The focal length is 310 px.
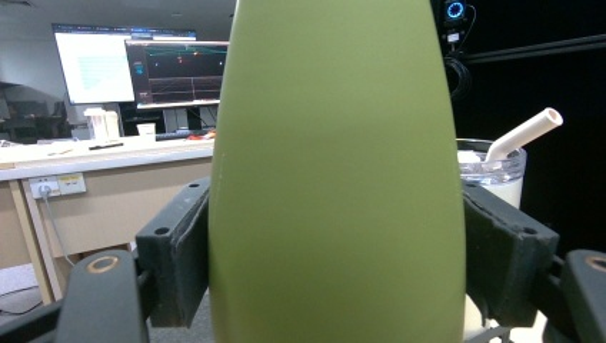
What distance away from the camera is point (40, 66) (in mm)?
3589

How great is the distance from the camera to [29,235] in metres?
1.22

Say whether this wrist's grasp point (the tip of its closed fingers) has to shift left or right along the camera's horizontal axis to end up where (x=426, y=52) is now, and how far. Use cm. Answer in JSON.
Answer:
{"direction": "right", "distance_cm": 1.8}

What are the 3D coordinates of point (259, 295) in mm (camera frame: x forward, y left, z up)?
(68, 10, -27)

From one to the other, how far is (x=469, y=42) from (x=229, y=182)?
1425 millimetres

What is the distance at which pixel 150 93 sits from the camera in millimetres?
1634

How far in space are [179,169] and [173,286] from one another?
4.656 ft

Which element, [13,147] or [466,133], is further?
[13,147]

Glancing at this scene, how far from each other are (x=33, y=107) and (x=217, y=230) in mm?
4876

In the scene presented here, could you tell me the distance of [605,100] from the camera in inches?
35.66

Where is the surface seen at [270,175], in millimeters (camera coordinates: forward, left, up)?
(67, 7, -1)

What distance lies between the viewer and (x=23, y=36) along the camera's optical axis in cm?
348.1

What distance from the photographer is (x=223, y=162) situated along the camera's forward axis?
7.0 cm

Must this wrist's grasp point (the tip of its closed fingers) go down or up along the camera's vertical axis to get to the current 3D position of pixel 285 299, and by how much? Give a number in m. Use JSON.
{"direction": "down", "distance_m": 0.020}

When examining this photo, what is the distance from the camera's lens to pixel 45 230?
4.072 feet

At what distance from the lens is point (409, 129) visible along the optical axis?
0.07 meters

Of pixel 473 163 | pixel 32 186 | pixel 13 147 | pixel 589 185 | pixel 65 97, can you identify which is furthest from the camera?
pixel 65 97

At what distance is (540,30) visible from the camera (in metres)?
1.01

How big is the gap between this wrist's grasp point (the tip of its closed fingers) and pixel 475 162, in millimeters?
159

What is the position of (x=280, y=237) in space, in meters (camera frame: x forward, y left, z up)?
(0.067, 0.005, -0.014)

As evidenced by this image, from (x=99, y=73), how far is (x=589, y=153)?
14.186ft

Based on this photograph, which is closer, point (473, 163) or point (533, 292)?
point (533, 292)

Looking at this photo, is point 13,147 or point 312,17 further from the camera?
point 13,147

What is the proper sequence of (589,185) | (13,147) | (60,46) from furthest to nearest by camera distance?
(60,46) → (13,147) → (589,185)

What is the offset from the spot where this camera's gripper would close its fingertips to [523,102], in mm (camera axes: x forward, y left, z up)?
(989, -782, 257)

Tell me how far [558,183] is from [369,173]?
1.27m

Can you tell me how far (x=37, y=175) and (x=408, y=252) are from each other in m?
1.51
